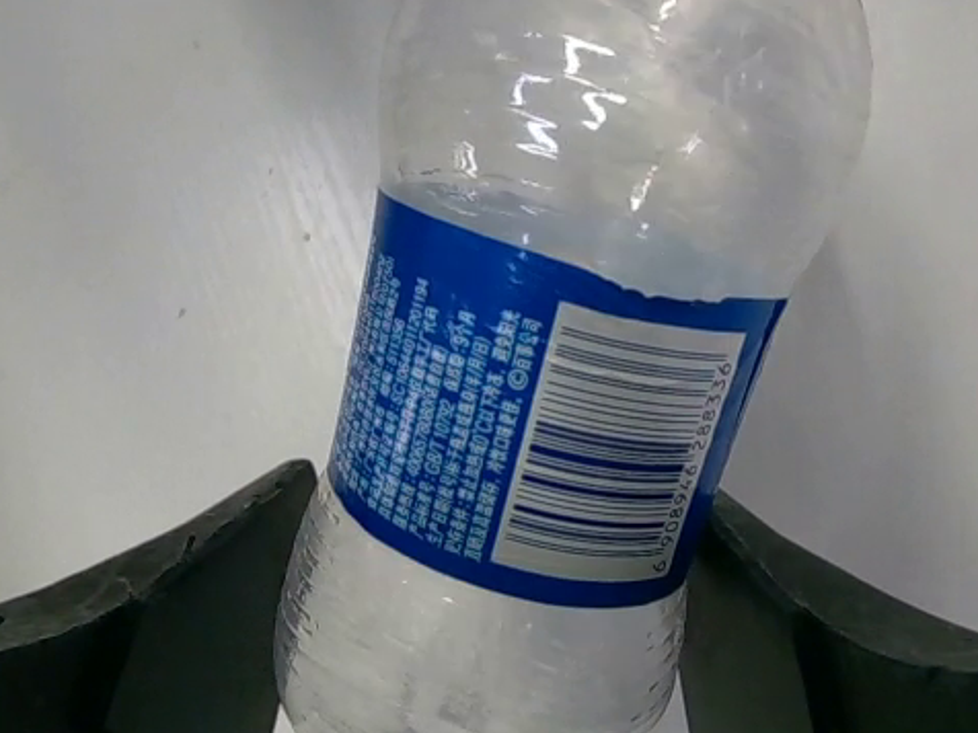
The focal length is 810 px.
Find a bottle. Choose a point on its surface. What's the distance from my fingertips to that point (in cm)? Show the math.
Where the fingertips would meet: at (485, 481), depth ≈ 14.9 cm
Bottle: at (625, 85), depth ≈ 8.4 cm
Ahead = object depth - fingertip depth = 8.4 - 14.9 = -6.5 cm
Right of the fingertips ≈ 1.7 cm
Down from the fingertips ≈ -5.0 cm
Total distance = √(ahead² + right² + down²) = √((-6.5)² + 1.7² + (-5.0)²) = 8.4 cm
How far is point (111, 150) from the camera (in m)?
0.24
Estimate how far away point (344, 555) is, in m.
0.10
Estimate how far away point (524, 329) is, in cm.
8.4
